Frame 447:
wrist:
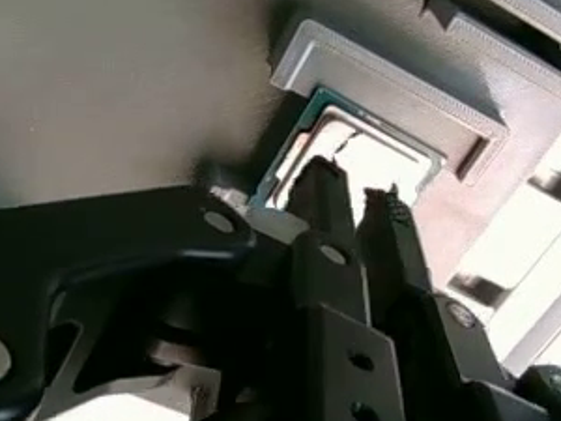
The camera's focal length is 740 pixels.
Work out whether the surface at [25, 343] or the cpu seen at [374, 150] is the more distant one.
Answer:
The cpu seen at [374, 150].
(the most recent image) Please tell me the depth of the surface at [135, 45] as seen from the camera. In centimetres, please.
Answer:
~18.4 cm.
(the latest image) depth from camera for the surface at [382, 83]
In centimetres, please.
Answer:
~17.6 cm.
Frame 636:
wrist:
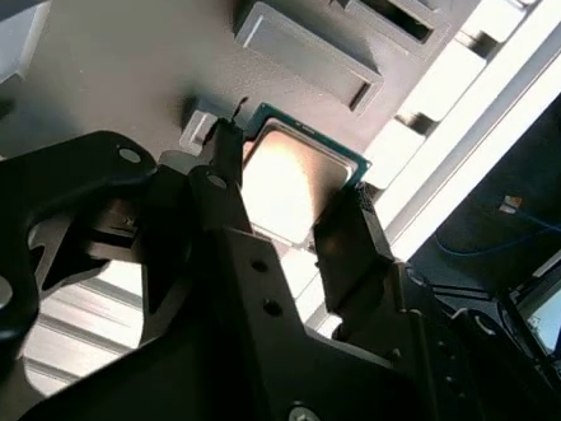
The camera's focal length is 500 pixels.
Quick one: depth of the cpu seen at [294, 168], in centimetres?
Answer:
~14.4 cm.
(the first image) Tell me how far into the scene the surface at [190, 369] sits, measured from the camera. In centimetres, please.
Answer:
~10.9 cm.
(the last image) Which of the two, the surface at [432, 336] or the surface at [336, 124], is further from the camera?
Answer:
The surface at [336, 124].
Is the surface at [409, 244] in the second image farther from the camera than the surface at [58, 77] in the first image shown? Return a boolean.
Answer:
True
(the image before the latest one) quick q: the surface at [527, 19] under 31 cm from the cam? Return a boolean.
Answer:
True
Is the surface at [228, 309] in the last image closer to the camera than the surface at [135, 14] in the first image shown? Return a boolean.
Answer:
True
